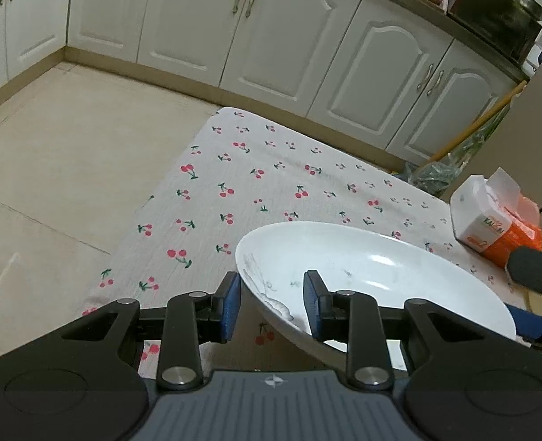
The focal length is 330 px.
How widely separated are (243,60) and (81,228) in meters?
0.929

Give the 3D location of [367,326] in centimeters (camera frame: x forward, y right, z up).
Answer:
(7.9, 2.5, -2.8)

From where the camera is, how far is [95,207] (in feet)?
2.660

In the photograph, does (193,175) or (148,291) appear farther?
(193,175)

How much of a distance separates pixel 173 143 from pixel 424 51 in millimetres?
1044

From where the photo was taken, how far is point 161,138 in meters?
1.062

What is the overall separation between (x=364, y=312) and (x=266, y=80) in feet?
4.488

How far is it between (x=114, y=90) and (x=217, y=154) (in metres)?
1.116

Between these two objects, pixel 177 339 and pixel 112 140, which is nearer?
pixel 177 339

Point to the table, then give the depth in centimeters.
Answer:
(224, 185), 29.9 centimeters

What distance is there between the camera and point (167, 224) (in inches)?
9.89

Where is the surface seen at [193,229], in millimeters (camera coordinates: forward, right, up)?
(256, -62, -7)

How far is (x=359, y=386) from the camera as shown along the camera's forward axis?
5.8cm

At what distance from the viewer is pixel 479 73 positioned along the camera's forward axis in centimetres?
108.4

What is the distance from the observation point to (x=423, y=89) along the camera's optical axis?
1.207 meters

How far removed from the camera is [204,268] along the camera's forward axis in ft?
0.783

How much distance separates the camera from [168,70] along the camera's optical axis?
1.250 metres

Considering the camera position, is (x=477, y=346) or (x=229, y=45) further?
(x=229, y=45)
